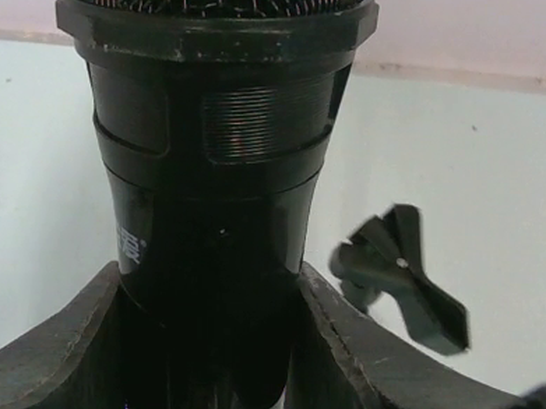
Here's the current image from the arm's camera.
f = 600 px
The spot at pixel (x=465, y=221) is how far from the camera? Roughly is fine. From the viewpoint of this photo, the spot at pixel (x=465, y=221) is 60 cm away.
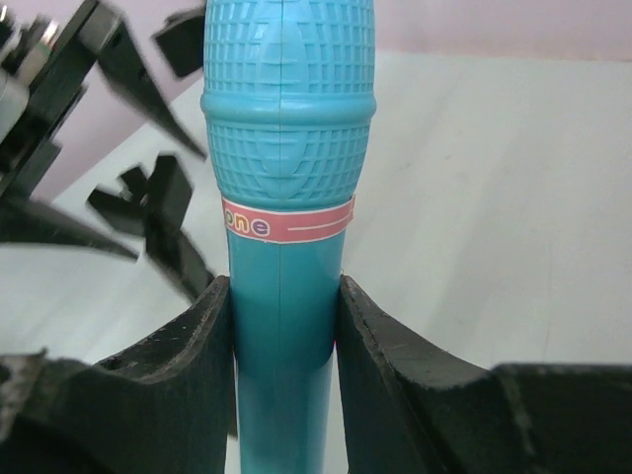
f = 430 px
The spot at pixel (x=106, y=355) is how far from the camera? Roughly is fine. From the viewpoint of this photo, the spot at pixel (x=106, y=355) is 41 cm away.
